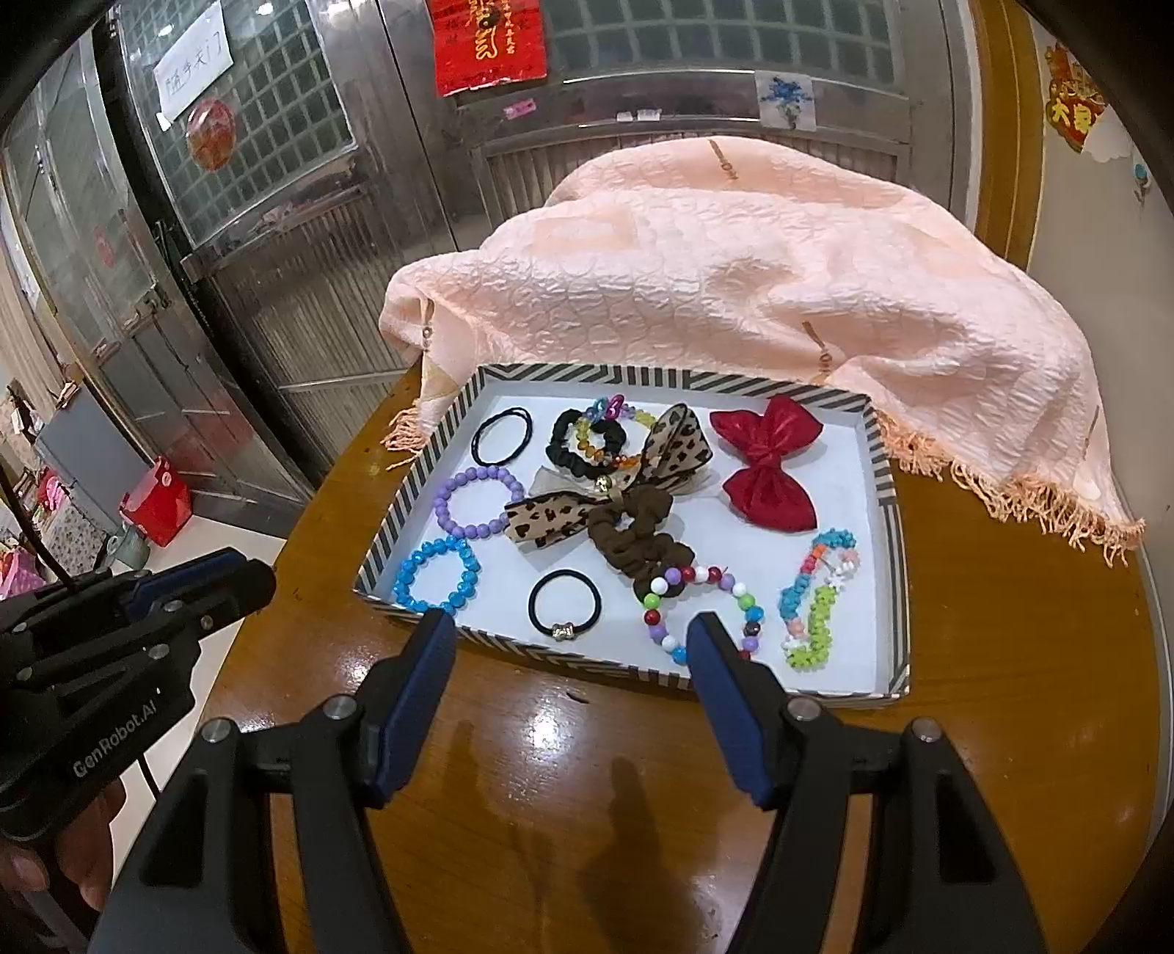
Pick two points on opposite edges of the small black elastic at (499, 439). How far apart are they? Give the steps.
Actual size ≈ 5.7 cm
Opposite edges: (472, 454), (533, 422)
Size in pixels = √((533 − 472)² + (454 − 422)²) = 69 px
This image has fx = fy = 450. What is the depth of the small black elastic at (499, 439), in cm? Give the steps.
Distance = focal length × actual size ÷ size in pixels = 450 × 5.7 ÷ 69 = 37.2 cm
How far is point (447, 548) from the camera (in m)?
0.310
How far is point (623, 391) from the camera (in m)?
0.360
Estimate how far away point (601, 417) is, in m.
0.339
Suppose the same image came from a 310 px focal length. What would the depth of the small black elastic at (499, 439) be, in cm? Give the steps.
Distance = focal length × actual size ÷ size in pixels = 310 × 5.7 ÷ 69 = 25.6 cm
